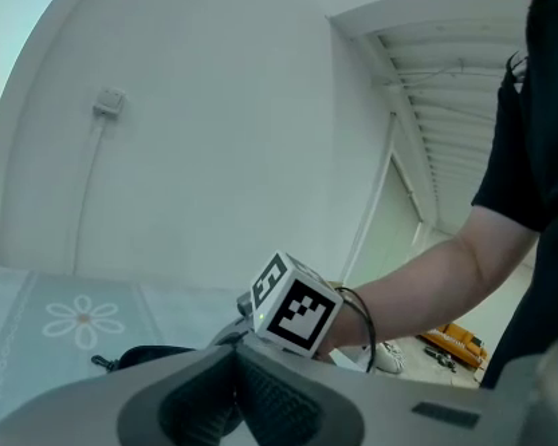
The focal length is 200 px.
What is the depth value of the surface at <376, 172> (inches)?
~69.2 in.
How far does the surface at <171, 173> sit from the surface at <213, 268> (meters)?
~0.468 m.
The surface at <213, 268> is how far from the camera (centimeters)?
~88.9 cm.
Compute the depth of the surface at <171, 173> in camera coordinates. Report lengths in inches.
~26.7 in.
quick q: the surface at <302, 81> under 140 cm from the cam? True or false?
True.
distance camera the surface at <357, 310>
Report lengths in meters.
~0.205 m.
